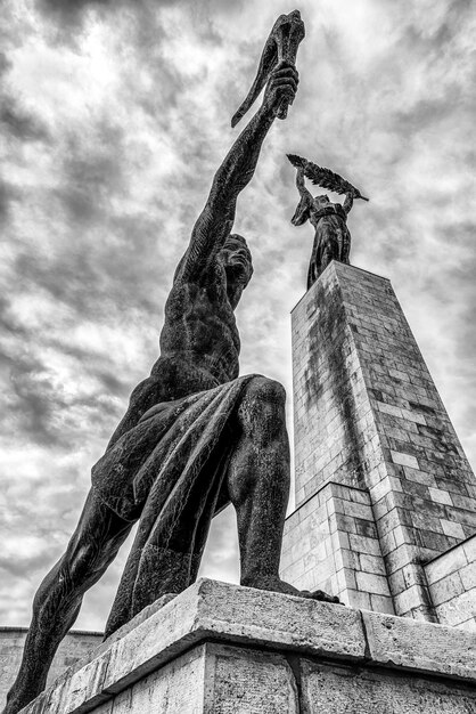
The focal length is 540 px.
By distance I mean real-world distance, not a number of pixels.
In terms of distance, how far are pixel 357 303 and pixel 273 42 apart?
770 centimetres

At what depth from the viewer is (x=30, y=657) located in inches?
112

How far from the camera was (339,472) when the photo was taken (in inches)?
330

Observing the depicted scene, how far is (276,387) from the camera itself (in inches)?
99.9

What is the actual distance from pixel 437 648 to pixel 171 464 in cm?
136

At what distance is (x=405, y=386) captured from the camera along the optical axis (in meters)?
9.12

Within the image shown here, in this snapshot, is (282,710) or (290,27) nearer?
(282,710)

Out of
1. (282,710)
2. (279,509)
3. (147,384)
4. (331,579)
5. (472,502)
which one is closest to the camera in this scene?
(282,710)

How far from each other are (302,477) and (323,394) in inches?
61.1

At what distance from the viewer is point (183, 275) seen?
3.47 m

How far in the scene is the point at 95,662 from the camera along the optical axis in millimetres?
1832

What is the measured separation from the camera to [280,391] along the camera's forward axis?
2531mm

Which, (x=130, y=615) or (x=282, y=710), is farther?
(x=130, y=615)

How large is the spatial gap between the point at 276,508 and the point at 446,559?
4.84 metres

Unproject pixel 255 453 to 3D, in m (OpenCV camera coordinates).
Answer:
(0.08, 0.42, 2.33)

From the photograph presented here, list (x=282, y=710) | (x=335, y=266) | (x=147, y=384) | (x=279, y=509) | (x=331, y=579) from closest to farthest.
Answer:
(x=282, y=710) < (x=279, y=509) < (x=147, y=384) < (x=331, y=579) < (x=335, y=266)

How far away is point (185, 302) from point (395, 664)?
238 centimetres

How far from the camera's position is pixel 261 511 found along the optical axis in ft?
7.17

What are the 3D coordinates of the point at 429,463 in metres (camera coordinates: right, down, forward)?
(2.81, 1.56, 7.88)

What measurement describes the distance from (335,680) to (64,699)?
43.4 inches

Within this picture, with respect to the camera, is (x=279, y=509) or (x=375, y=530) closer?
(x=279, y=509)

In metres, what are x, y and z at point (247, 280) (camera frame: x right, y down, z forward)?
(0.07, -0.57, 3.96)

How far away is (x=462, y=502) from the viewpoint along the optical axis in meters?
7.67
